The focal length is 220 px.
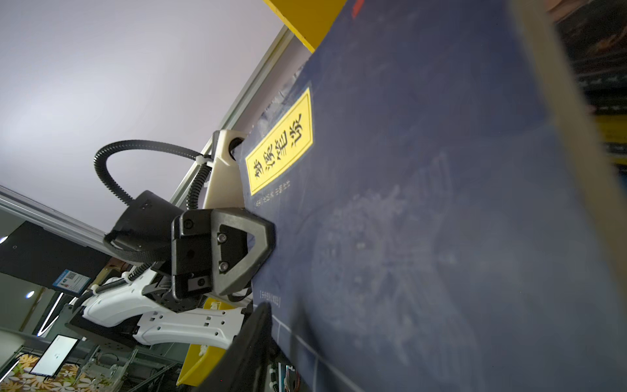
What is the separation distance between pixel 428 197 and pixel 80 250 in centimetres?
101.1

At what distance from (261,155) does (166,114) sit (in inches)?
21.93

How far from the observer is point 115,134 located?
0.55 metres

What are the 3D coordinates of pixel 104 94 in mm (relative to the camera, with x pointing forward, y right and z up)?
(522, -504, 211)

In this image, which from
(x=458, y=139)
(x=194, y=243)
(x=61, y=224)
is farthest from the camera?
(x=61, y=224)

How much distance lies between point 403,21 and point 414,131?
3.2cm

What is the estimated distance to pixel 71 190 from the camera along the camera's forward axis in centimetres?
58.4

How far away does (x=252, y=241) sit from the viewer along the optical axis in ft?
0.52

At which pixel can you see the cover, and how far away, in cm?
(424, 203), 5.5 cm

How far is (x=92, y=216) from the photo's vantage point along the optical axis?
615mm

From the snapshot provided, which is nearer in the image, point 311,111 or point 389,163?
point 389,163

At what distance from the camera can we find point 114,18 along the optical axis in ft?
1.56

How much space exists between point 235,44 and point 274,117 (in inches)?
20.07

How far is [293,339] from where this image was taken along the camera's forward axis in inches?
4.00

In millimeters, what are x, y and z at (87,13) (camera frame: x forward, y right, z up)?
(467, -489, 349)

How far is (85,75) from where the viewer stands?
50.4cm

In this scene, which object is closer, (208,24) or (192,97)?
(208,24)

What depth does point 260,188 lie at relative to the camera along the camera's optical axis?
5.65 inches
